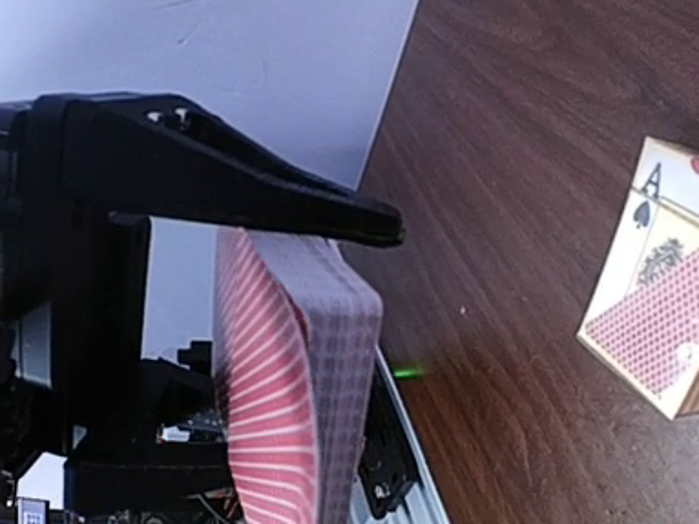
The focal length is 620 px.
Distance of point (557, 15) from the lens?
0.308 meters
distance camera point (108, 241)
0.162 meters
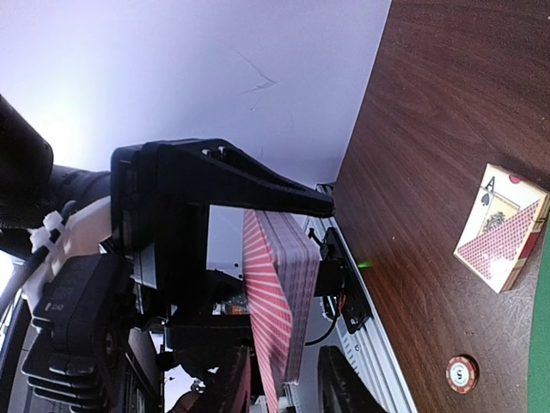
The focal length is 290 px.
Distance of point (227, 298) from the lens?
0.178 meters
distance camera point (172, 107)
0.474 meters
